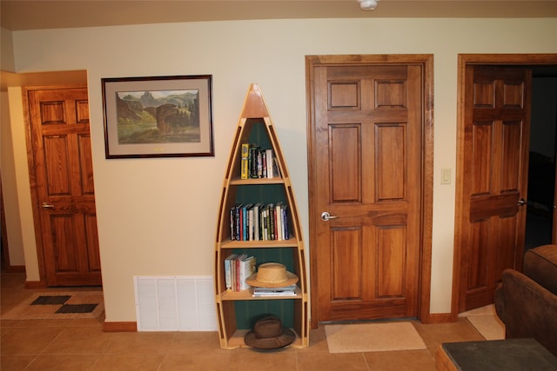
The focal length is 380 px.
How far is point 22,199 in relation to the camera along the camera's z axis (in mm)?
4023

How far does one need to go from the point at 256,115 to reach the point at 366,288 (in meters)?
1.64

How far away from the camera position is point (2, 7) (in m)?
2.43

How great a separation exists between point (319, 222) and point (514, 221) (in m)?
1.80

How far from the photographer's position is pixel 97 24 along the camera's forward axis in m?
2.81

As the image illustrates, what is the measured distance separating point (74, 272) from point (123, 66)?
2399 mm

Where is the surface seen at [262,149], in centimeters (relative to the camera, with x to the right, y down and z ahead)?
(-12, -27, 283)

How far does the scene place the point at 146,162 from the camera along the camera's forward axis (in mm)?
2932

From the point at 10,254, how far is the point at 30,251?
27.8 inches

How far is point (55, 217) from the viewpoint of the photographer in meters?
4.03

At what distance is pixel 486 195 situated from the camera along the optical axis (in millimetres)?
3193

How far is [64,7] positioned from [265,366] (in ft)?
8.76

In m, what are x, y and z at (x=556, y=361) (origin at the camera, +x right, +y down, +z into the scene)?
(0.98, 0.62, 1.36)

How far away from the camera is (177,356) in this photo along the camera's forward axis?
8.84ft

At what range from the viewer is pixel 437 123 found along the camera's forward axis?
9.54 feet

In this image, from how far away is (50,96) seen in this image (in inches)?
152

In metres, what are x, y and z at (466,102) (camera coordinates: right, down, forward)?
(1.45, -0.64, 2.96)

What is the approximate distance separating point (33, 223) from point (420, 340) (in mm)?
3869
